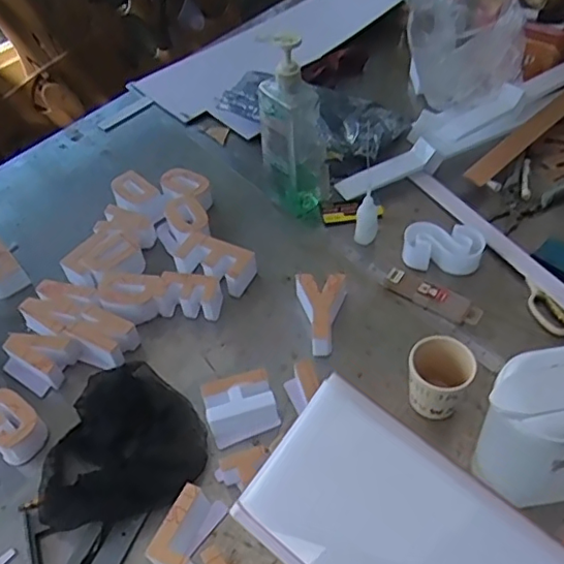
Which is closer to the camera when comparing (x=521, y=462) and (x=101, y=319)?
(x=521, y=462)

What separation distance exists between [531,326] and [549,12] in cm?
71.0

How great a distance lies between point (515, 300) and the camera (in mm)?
848

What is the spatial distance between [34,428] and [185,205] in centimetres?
41.1

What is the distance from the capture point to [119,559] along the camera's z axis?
641 millimetres

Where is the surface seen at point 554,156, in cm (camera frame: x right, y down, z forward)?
(48.7, -22.4, 106.1)

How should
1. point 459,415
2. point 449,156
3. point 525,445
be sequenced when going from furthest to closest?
point 449,156 > point 459,415 > point 525,445

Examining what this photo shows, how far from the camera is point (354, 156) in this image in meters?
1.045

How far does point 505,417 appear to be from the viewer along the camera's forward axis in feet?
1.764

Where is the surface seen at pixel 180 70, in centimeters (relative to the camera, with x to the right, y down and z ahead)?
(-23.8, -49.4, 138.7)

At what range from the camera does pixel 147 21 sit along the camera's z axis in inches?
86.14

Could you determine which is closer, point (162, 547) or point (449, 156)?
point (162, 547)

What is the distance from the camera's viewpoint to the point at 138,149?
3.785 ft

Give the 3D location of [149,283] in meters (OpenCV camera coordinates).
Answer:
(-0.190, 0.002, 0.851)

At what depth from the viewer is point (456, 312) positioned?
2.699ft

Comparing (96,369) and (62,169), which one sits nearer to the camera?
(96,369)

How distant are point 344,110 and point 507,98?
29.4 centimetres

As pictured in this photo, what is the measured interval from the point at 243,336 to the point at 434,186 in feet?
1.391

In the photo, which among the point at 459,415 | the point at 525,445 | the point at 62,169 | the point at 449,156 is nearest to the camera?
the point at 525,445

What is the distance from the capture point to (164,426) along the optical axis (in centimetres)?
72.8

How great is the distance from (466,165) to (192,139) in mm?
516

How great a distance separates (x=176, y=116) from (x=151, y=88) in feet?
0.507

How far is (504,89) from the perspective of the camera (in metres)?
1.085
